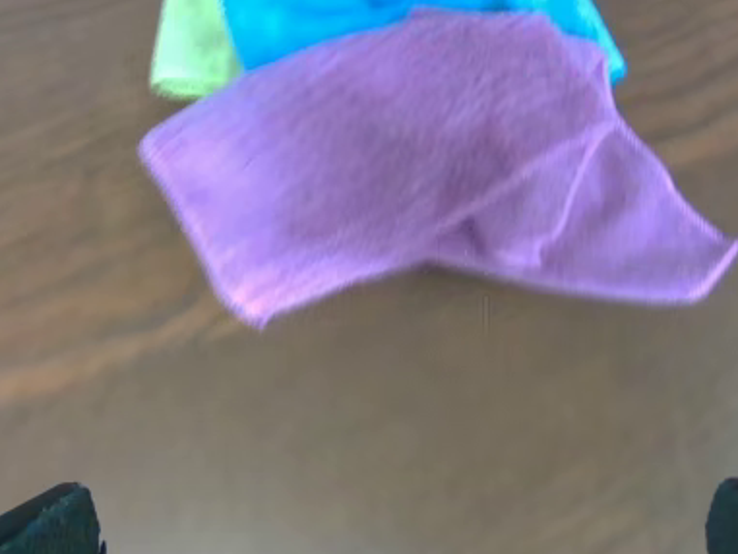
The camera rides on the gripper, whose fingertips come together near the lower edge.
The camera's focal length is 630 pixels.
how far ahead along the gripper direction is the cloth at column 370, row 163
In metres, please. About 0.199 m along the axis.
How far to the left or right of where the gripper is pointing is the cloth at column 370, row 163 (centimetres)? It's 1.1 cm to the left.
